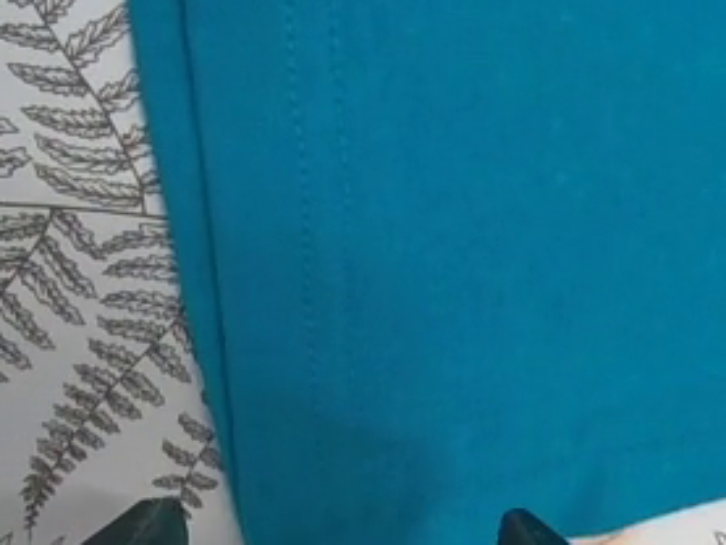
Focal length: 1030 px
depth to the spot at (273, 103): 14.9 cm.
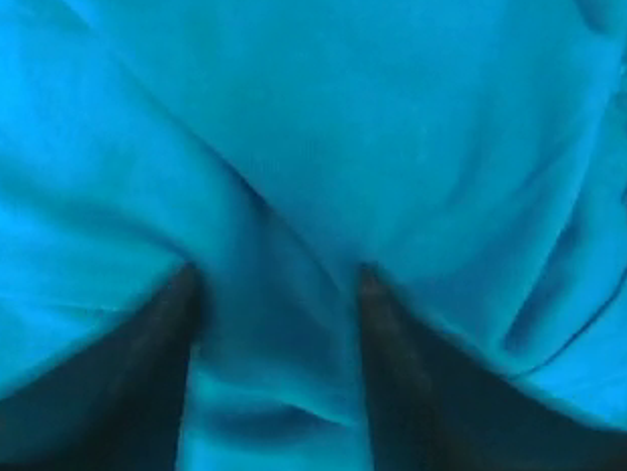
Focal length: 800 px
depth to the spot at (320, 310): 15.6 cm.
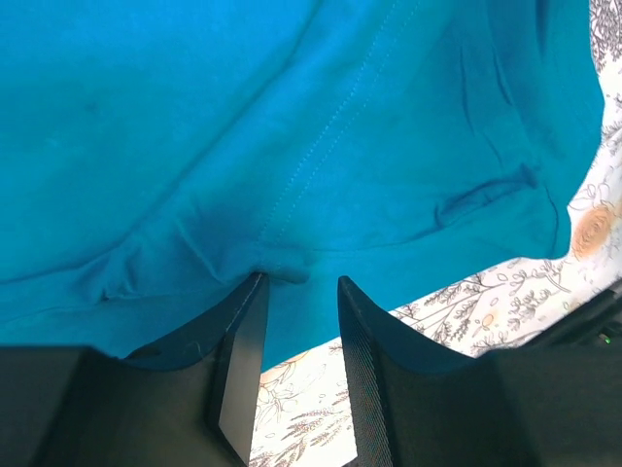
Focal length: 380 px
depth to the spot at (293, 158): 14.1 cm.
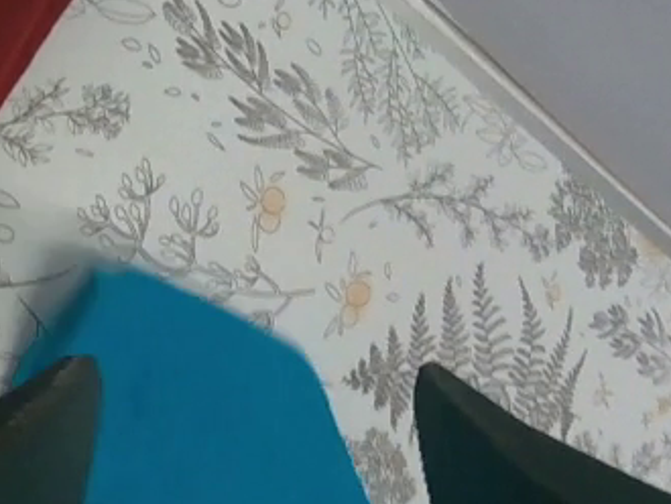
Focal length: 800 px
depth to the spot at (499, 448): 9.9 cm.
